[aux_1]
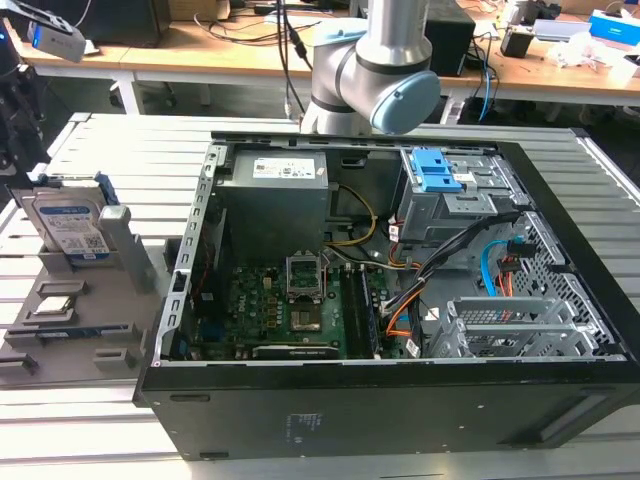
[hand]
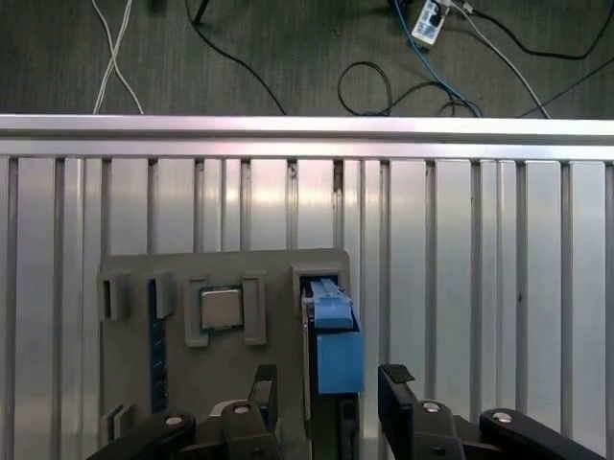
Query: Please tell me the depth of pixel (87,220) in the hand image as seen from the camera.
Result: 32.5 cm
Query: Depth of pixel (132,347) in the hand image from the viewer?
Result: 31.6 cm
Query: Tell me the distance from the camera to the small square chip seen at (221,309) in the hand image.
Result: 30.7 cm
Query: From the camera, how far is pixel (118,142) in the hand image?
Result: 32.7 cm
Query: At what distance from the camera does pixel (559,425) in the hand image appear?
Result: 32.9 cm
